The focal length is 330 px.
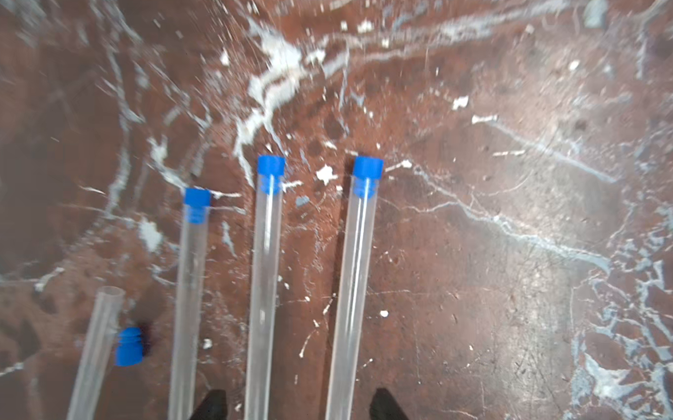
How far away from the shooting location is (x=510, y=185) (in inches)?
7.45

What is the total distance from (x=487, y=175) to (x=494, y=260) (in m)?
0.043

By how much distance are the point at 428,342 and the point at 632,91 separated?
156mm

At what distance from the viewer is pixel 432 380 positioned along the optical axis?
193mm

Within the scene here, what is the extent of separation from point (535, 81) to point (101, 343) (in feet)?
1.010

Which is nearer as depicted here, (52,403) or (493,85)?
(493,85)

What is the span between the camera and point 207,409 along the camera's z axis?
0.080 meters

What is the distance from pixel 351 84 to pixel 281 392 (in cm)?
18.0

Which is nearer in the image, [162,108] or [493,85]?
[493,85]

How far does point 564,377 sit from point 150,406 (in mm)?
249

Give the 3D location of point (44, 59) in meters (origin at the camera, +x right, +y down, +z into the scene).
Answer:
(-0.212, -0.103, 0.221)

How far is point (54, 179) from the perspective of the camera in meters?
0.220

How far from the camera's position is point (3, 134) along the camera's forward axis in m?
0.225

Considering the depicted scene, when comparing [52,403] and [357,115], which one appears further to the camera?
[52,403]

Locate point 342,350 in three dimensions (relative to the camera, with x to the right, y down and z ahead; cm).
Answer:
(0.3, 7.8, 19.8)

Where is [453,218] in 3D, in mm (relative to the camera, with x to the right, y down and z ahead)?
(63, 5, 192)

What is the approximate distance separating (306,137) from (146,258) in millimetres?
131

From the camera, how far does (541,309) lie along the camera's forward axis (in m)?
0.188

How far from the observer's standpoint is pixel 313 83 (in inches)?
7.89

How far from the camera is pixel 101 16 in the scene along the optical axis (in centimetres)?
21.6

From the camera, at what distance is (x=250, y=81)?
204 millimetres
